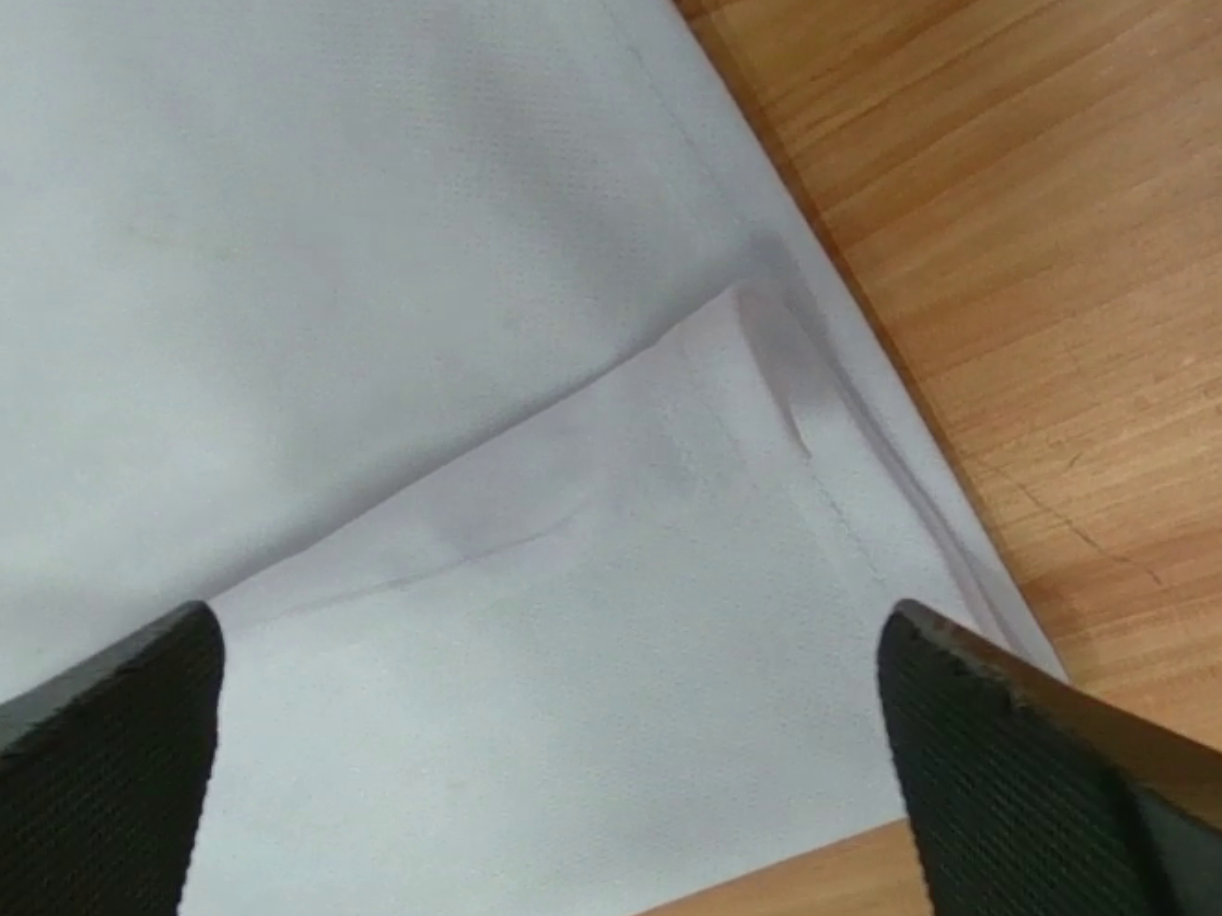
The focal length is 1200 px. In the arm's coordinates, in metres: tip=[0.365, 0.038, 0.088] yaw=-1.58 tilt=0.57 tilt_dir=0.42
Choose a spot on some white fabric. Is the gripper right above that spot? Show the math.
White fabric: pixel (38, 184)
Spot straight below the gripper: (672, 426)
Error right in the image ~ -0.126 m
Error up in the image ~ 0.041 m
Image right, in the arm's axes = (cos(yaw), sin(yaw)) = (cos(-1.58), sin(-1.58)) = (-0.009, -1.000)
Image up, in the arm's axes = (-sin(yaw), cos(yaw)) = (1.000, -0.009)
Move = error right * image right + error up * image up = -0.126 * (-0.009, -1.000) + 0.041 * (1.000, -0.009) = (0.042, 0.126) m
Target = tip + move = (0.365, 0.038) + (0.042, 0.126) = (0.407, 0.164) m
Length of the move = sqrt(0.042**2 + 0.126**2) = 0.133 m
Lined up (within 0.02 m)? 0.133 >= 0.02, so no
